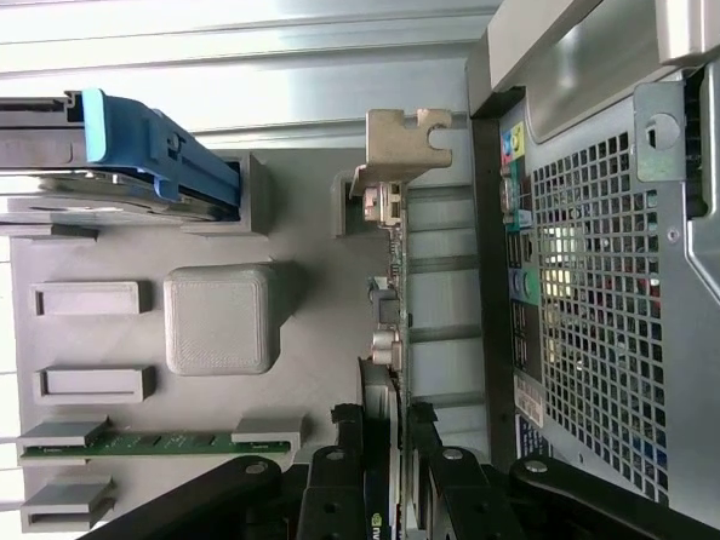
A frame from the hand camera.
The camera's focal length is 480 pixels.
Operator: Which is the far one, the case wall at (607, 285) or point (456, 36)?
Robot: point (456, 36)
Operator: Which is the far one, the gpu at (392, 325) or point (58, 148)?
Robot: the gpu at (392, 325)
Operator: Which is the far one, point (466, 32) or point (224, 482)?
Robot: point (466, 32)
Operator: Which is the far one, point (313, 44) or point (613, 507)?
Robot: point (313, 44)
Operator: Determine the distance from point (466, 32) to the case wall at (607, 285). Roughly is fine.
Robot: about 18 centimetres
